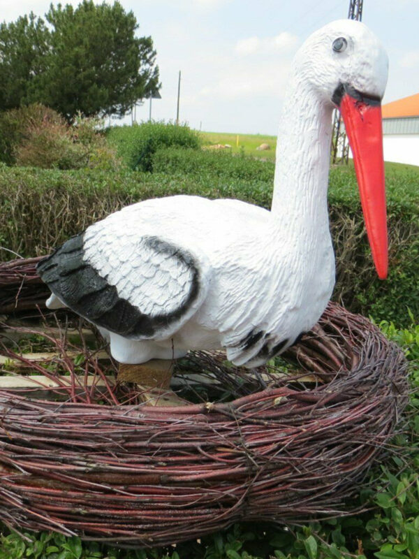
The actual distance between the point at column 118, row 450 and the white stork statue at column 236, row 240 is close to 1.3 feet.
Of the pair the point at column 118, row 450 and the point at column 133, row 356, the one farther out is the point at column 133, row 356.
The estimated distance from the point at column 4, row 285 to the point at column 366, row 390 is 3.0 feet.
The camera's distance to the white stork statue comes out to 4.8 feet.
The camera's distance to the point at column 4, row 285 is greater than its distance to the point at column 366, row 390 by 1.5 feet.
